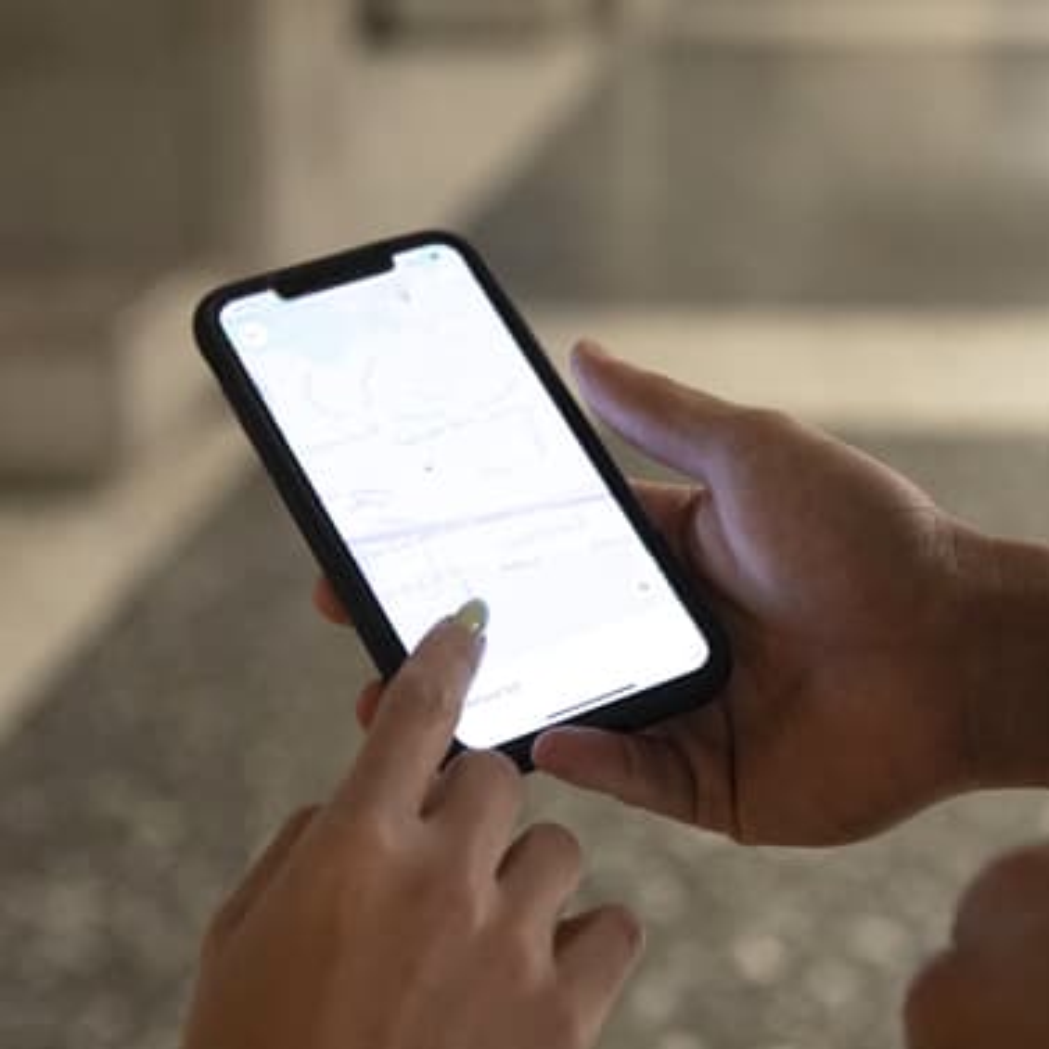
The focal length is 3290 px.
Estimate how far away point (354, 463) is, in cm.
84.0
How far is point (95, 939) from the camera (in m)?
1.128
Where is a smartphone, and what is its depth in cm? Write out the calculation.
Location: (457, 488)
Edge pixels: (274, 276), (663, 716)
Size in the image = √((663 - 274)² + (716 - 276)²) = 587 px
Actual size ≈ 15.2 cm
Depth = focal length × actual size / size in the image = 3290 × 15.2 / 587 = 85.2 cm
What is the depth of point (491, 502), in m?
0.853
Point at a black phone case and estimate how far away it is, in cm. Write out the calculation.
Location: (329, 532)
Edge pixels: (223, 287), (697, 705)
Size in the image = √((697 - 223)² + (705 - 287)²) = 632 px
Actual size ≈ 16.1 cm
Depth = focal length × actual size / size in the image = 3290 × 16.1 / 632 = 83.8 cm
